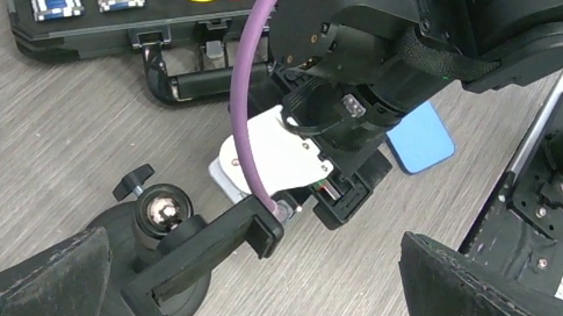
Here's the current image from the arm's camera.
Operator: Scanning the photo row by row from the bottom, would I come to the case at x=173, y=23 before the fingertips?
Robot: nope
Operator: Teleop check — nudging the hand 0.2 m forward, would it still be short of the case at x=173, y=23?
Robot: yep
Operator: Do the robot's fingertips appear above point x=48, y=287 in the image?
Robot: yep
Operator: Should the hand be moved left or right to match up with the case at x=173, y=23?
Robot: left
